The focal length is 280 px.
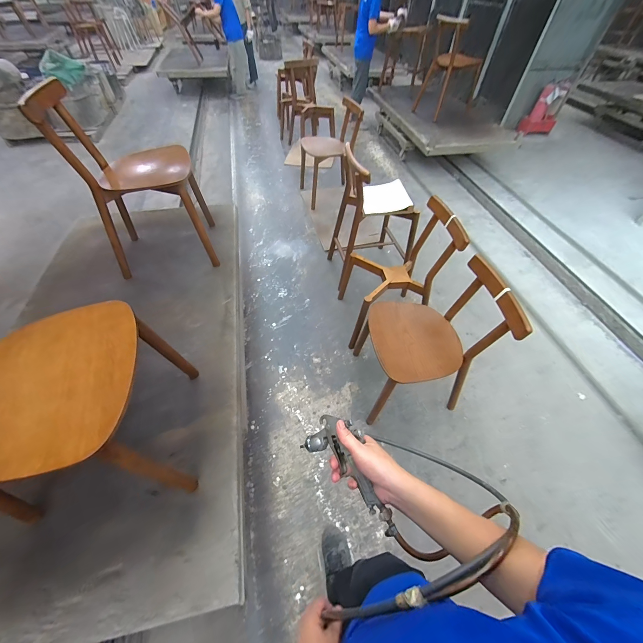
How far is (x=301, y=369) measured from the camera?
1747mm

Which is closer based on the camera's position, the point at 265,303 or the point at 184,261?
the point at 184,261

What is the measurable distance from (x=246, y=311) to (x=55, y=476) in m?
1.32

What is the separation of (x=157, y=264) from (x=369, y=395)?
149.5cm

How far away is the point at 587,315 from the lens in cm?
210.4

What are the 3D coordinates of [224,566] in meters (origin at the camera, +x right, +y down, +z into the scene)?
(-0.296, 0.748, 0.840)

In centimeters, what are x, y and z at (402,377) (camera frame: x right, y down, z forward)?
(34.8, 24.0, 118.0)

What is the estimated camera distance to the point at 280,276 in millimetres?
2309

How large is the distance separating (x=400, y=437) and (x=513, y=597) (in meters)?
1.24

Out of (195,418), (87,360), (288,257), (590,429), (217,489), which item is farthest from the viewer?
(288,257)

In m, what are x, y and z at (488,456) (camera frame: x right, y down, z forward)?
(0.916, 0.741, 1.509)

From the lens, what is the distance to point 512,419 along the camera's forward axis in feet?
5.32

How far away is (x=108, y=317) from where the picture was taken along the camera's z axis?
0.77 meters

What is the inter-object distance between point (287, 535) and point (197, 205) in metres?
1.90

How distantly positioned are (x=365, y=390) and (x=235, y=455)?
0.87 m

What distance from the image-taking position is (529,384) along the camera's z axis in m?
1.74

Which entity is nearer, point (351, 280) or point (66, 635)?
point (66, 635)

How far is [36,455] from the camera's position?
0.55 m

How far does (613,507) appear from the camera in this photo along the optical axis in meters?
1.35

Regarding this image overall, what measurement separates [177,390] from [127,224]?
4.130ft

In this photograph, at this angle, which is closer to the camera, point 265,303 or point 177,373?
point 177,373

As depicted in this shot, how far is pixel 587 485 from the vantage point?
1.42 meters

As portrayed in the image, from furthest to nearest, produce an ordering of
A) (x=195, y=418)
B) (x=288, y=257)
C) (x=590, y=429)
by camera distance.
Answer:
(x=288, y=257)
(x=590, y=429)
(x=195, y=418)
